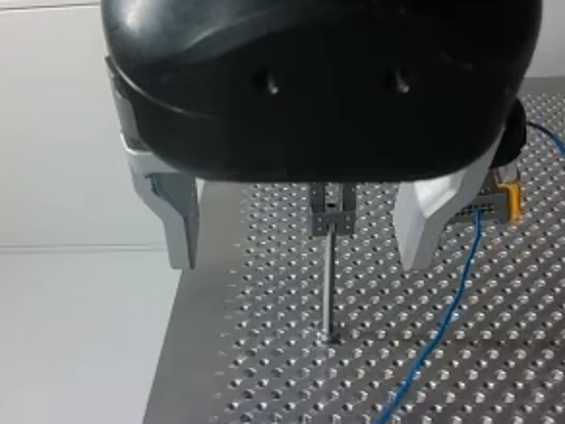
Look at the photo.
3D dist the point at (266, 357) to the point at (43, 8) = 117 cm
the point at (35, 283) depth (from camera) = 162 cm
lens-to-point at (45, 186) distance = 160 cm
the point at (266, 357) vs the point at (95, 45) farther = the point at (95, 45)
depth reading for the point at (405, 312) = 49 cm
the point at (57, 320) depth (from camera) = 150 cm
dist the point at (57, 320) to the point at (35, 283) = 18 cm
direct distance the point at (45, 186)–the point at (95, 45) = 45 cm
